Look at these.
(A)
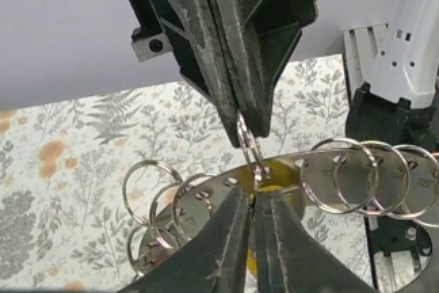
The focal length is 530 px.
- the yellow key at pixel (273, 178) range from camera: 6.2 inches.
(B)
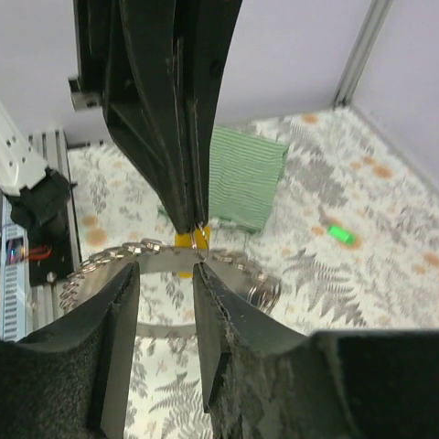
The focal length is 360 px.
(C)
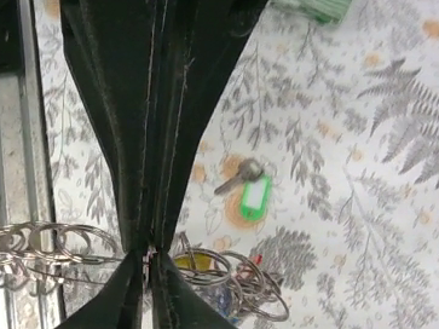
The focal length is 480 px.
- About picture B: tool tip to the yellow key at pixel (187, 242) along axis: 1.6 inches.
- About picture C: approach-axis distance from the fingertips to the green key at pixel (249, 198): 8.5 inches.
